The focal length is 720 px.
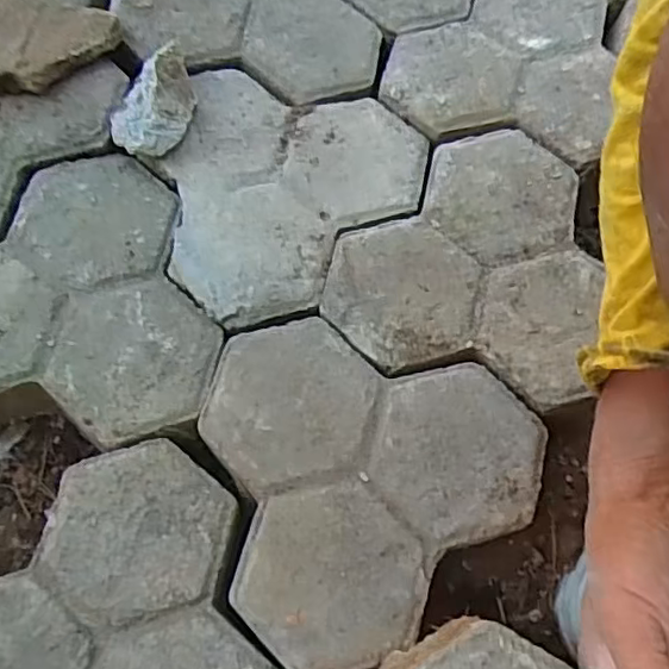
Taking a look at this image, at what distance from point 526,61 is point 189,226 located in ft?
0.880

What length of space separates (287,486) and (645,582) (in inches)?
7.39

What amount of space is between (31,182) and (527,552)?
392mm

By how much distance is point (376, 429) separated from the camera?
408mm

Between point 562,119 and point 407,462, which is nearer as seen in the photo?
point 407,462

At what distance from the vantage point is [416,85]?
1.658 ft

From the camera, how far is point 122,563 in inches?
14.88

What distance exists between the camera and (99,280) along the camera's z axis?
442mm

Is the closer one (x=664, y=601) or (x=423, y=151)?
(x=664, y=601)

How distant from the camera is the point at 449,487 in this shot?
0.397 m

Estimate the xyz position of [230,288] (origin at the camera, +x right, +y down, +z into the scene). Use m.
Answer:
(-0.064, -0.028, 0.441)

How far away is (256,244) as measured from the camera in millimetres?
458

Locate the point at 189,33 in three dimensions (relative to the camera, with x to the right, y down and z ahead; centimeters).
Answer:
(-10.2, -21.2, 51.2)

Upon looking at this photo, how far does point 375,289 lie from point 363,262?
0.022 metres

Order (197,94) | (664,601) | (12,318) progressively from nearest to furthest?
1. (664,601)
2. (12,318)
3. (197,94)

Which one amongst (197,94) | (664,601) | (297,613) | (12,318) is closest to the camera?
(664,601)

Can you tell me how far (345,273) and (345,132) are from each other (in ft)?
0.363

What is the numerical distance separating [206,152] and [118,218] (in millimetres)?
73

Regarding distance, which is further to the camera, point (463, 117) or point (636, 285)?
point (463, 117)

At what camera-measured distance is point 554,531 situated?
0.435 metres

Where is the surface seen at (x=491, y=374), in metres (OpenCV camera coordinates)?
(0.093, 0.024, 0.425)

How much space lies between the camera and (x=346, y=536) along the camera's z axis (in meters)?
0.384

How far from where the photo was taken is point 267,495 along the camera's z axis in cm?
39.3
